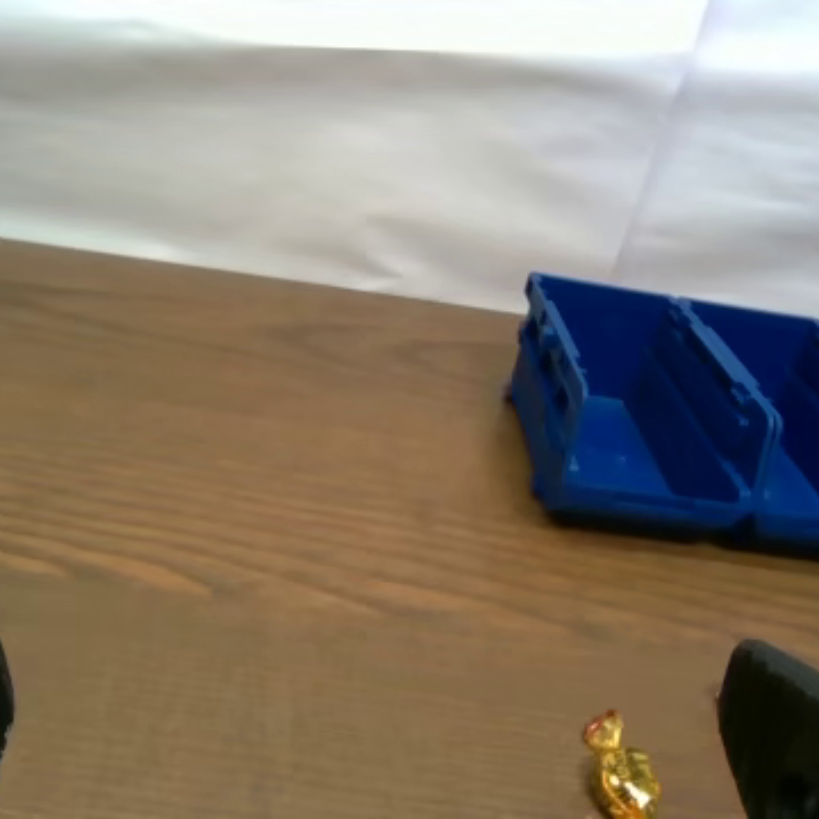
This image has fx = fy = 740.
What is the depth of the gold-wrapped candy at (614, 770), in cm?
27.5
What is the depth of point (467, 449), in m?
0.44
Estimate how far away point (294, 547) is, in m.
0.35
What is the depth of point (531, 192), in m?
0.56
